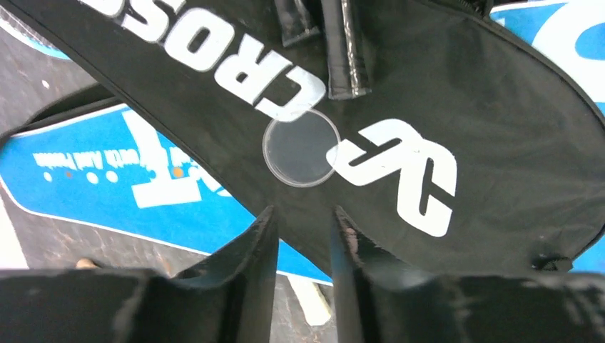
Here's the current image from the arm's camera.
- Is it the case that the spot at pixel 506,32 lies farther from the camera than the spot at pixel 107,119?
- No.
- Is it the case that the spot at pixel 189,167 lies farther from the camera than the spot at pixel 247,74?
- Yes.
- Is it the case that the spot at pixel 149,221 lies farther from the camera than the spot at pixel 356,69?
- Yes.
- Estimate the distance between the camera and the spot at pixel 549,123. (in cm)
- 19.9 cm.
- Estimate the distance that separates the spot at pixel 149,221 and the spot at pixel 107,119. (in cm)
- 11.6 cm.
